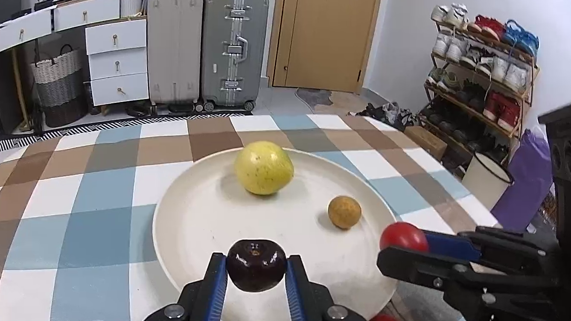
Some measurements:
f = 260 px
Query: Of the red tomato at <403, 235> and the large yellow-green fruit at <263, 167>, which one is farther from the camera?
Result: The large yellow-green fruit.
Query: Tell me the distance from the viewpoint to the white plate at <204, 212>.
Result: 22.1 cm.
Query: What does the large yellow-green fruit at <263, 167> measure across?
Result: 4.7 cm.
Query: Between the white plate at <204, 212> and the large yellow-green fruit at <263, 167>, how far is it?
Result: 6.3 cm.
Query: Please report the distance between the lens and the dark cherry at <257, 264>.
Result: 11.2 cm.
